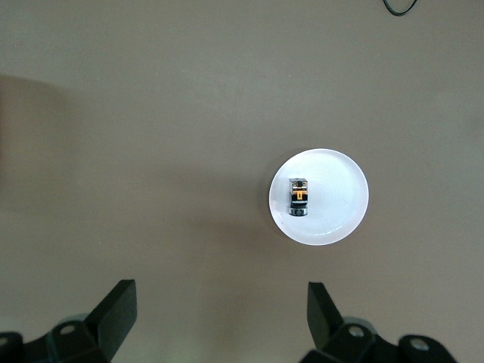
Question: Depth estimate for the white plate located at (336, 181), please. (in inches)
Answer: That's 21.7 in.

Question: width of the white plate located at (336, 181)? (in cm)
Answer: Close to 18.3 cm.

